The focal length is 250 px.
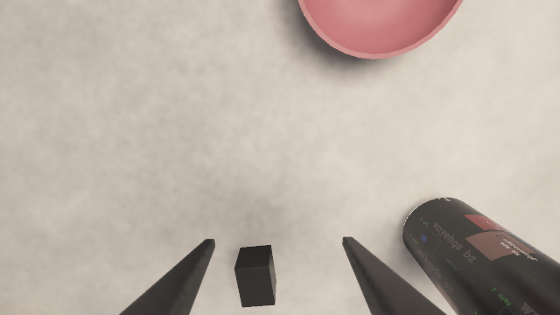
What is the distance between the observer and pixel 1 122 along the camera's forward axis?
0.697 ft

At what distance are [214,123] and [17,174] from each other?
19.1cm

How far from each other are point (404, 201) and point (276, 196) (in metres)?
0.12

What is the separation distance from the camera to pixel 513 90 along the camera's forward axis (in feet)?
0.64

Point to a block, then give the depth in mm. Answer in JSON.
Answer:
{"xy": [255, 276], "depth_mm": 212}

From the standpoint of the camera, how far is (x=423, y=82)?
19.6cm

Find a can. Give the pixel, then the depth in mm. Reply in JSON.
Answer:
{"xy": [480, 262], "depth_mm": 149}

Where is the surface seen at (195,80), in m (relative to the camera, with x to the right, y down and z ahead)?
(-0.068, -0.062, 0.199)

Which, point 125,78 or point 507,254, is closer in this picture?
point 507,254

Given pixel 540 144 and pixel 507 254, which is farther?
pixel 540 144

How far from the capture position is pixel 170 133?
21.2cm

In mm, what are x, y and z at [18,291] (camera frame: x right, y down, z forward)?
(-277, 142, 262)

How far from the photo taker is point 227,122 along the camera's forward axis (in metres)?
0.21

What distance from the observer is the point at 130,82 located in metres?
0.20

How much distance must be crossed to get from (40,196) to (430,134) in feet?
1.16

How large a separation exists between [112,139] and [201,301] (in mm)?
184

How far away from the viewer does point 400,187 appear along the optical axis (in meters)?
0.22

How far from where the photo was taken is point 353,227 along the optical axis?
0.761 ft

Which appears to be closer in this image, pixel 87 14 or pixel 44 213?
pixel 87 14
